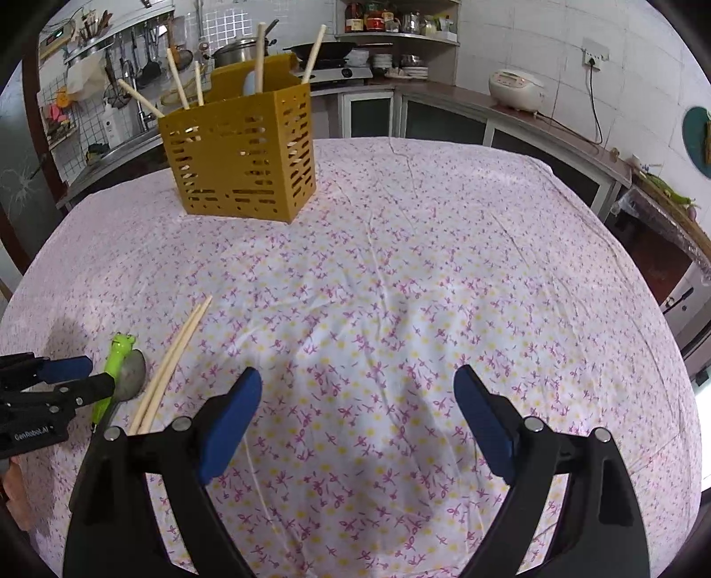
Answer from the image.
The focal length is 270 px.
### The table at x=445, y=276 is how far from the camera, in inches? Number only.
8.2

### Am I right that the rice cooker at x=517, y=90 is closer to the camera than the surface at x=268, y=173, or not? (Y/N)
N

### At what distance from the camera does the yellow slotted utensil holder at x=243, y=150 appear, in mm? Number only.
209

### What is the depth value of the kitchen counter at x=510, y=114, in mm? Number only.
726

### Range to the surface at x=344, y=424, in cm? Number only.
13.8

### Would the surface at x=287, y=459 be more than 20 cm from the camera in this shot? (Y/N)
N

